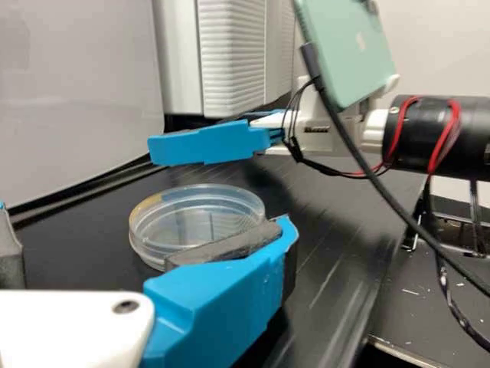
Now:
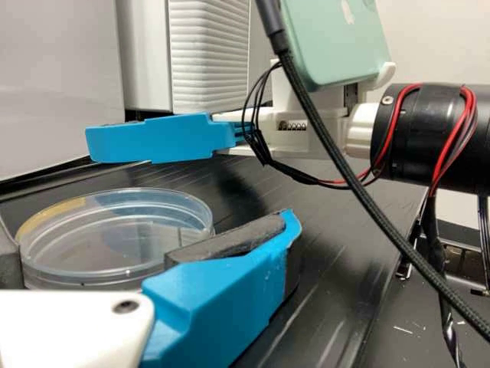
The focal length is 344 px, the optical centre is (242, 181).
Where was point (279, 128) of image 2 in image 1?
[305, 130]
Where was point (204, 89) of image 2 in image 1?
[231, 94]
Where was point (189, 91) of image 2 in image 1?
[218, 96]
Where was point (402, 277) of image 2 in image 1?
[408, 249]
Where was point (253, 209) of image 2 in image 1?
[286, 197]
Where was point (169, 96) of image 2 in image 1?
[201, 101]
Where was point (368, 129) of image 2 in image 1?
[379, 132]
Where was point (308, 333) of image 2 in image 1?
[343, 281]
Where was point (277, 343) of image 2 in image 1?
[323, 288]
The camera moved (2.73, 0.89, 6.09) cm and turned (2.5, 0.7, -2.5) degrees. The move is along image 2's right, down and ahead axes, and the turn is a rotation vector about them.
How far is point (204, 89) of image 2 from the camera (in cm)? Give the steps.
Match in image 1: (231, 94)
Lens distortion: small
Corrected for the turn = (231, 94) rotated by (-2.5, -0.7, 2.5) degrees = (230, 109)
Shift in x = 230 - 204 = 26 px
Pixels from centre = 230 - 242 = -12 px
Depth = (focal length × move right - pixels from centre × move ahead) / shift = (344 × 2.73 - (-12) × 6.09) / 26 = (939.12 - (-73.08)) / 26 = 1012.2 / 26 = 38.9 cm
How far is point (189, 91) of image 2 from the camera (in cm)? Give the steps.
Match in image 1: (218, 96)
Lens distortion: small
Corrected for the turn = (218, 96) rotated by (-2.5, -0.7, 2.5) degrees = (217, 111)
Shift in x = 217 - 189 = 28 px
Pixels from centre = 217 - 242 = -25 px
Depth = (focal length × move right - pixels from centre × move ahead) / shift = (344 × 2.73 - (-25) × 6.09) / 28 = (939.12 - (-152.25)) / 28 = 1091.37 / 28 = 39.0 cm
